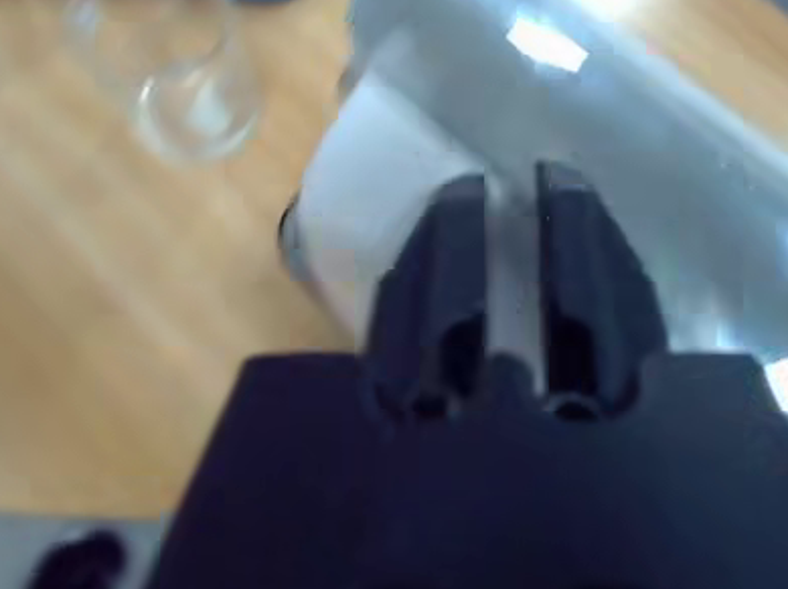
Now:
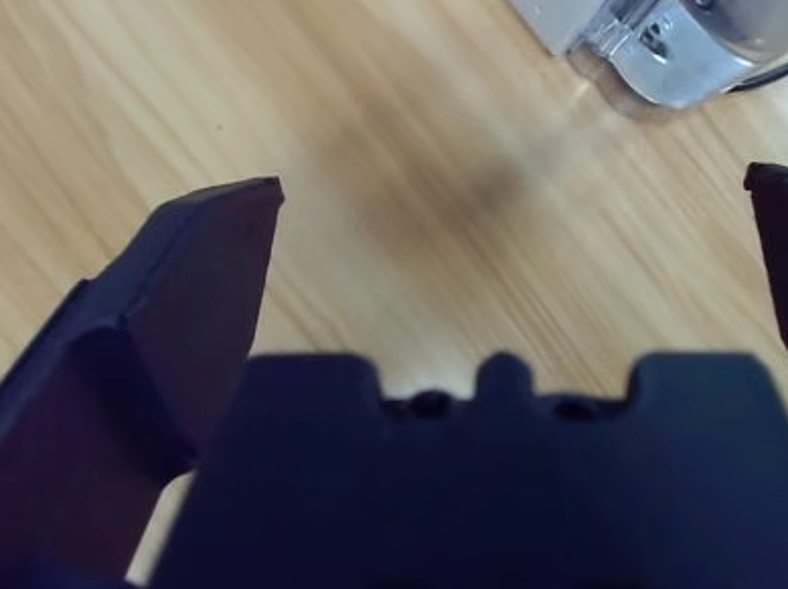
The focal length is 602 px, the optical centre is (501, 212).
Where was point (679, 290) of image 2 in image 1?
out of view
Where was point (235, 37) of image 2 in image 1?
out of view
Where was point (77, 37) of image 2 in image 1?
out of view
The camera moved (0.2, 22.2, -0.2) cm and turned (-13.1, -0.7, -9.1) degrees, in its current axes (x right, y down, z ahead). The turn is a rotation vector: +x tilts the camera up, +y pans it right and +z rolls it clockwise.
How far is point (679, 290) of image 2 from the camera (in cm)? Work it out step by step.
In image 1: out of view, so can't triangulate
Estimated depth ≈ 31.0 cm
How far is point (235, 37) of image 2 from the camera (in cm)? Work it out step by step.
In image 1: out of view, so can't triangulate
Estimated depth ≈ 28.4 cm
